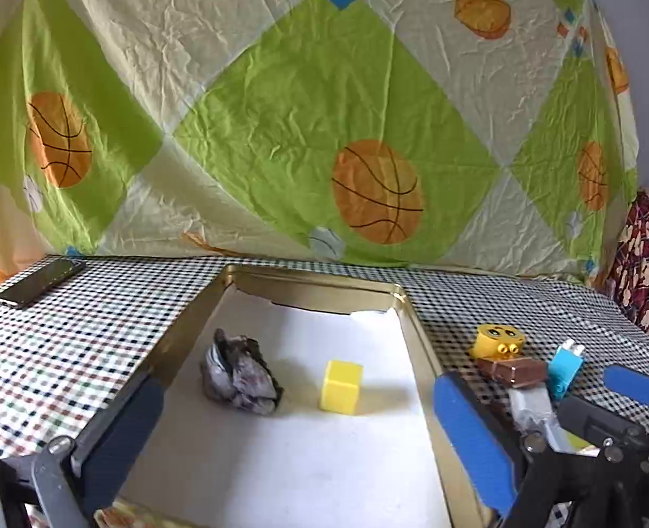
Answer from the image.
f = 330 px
Prompt: Compute the depth difference, the gold tray near (x=419, y=338) minus the yellow cube near (x=341, y=387).
Response: approximately 61 mm

Prompt: distance from the gold tray near (x=419, y=338) to the checked table near (x=39, y=344)?
Response: approximately 371 mm

Prompt: The spot at pixel (x=315, y=217) and the checked table near (x=39, y=344): which one is nearer to the camera?
Response: the checked table near (x=39, y=344)

Prompt: How much farther from the viewer is the spot at pixel (x=454, y=269) than the spot at pixel (x=523, y=308)?
Response: approximately 100 mm

Prompt: Compare the depth of the spot at pixel (x=217, y=484) and the spot at pixel (x=347, y=213); which is closer to the camera?
Response: the spot at pixel (x=217, y=484)

Prompt: depth from camera for the spot at pixel (x=59, y=57)
Response: approximately 307 mm

Prompt: How far off is the spot at pixel (x=399, y=241) from whoever took this picture?
Response: approximately 523 mm

